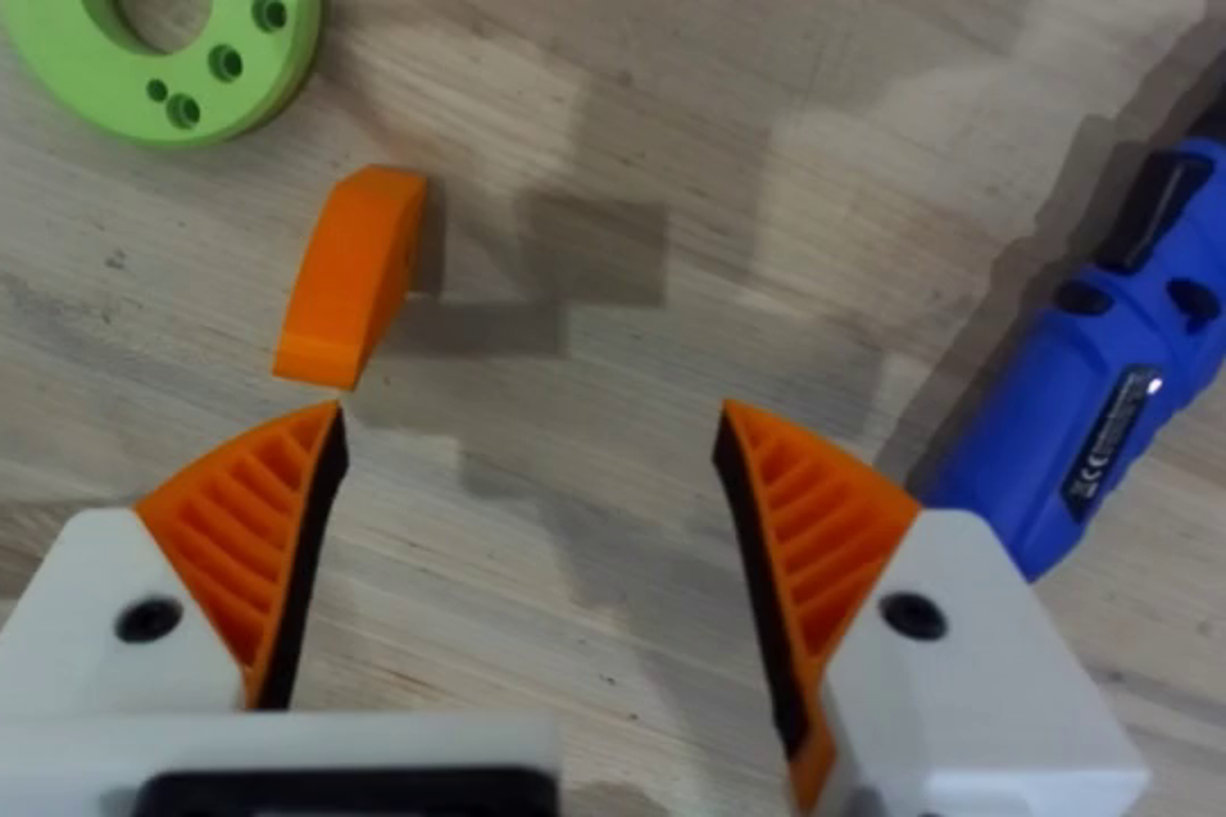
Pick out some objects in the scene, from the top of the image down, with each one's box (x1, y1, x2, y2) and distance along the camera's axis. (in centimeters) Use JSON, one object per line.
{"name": "green plastic ring", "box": [2, 0, 322, 148], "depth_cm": 23.7}
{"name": "blue cordless screwdriver", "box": [919, 98, 1226, 581], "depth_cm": 23.6}
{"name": "black object", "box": [1097, 152, 1215, 275], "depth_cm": 23.0}
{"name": "orange plastic part", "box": [272, 168, 427, 390], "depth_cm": 20.8}
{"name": "black object", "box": [1053, 279, 1115, 315], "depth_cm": 24.4}
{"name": "orange plastic part", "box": [717, 402, 919, 812], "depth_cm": 11.2}
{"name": "orange plastic part", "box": [136, 402, 347, 708], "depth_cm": 11.3}
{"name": "black object", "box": [879, 592, 947, 642], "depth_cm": 9.5}
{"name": "black object", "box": [116, 597, 182, 645], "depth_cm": 9.5}

